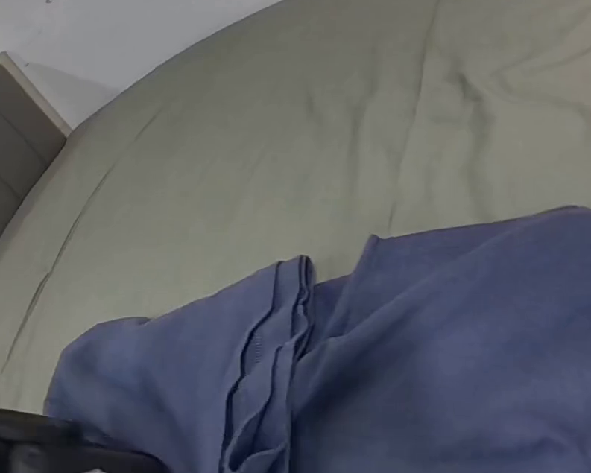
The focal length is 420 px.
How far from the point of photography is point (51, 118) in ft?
4.082

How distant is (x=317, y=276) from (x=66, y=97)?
4.423 ft

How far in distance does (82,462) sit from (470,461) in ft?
0.469

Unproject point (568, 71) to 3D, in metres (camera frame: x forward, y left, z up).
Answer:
(0.302, -0.221, 0.157)

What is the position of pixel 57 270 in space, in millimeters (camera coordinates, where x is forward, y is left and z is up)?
(518, 318, -27)

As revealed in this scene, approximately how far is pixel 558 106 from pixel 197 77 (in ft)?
2.170

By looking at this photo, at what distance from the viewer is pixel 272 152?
0.407m

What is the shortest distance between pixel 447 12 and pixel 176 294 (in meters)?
0.471

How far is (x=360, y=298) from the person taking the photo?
0.211 m

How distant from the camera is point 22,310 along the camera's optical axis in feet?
1.679

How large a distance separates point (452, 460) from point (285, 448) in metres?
0.080

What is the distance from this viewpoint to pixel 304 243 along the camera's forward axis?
0.291m

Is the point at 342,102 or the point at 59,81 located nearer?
the point at 342,102

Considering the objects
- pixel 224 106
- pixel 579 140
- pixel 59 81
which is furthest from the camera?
pixel 59 81

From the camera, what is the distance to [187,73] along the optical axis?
34.12 inches

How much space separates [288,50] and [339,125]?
0.320 metres

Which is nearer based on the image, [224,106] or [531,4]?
[531,4]

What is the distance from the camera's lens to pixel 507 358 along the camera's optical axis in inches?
5.32

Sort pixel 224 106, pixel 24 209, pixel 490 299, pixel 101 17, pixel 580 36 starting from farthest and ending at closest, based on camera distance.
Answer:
1. pixel 101 17
2. pixel 24 209
3. pixel 224 106
4. pixel 580 36
5. pixel 490 299

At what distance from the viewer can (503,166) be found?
255 millimetres

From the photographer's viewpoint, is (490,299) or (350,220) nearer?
(490,299)

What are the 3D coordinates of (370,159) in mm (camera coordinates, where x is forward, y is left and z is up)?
(323, -56, 60)

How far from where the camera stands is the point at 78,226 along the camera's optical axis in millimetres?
571
